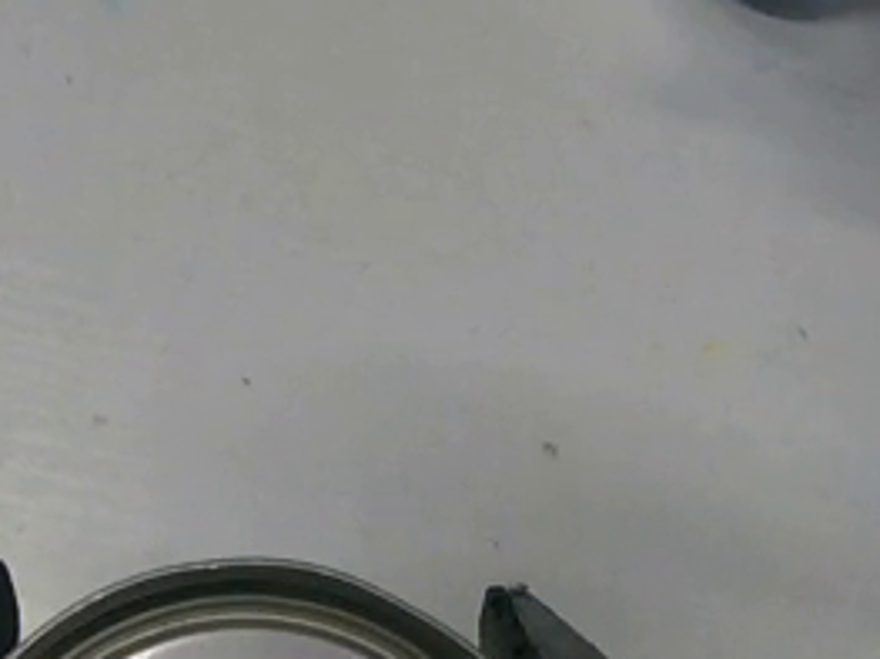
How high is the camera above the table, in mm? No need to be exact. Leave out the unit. 237
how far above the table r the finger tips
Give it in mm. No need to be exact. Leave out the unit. 90
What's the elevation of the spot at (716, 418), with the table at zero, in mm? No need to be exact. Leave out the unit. 0
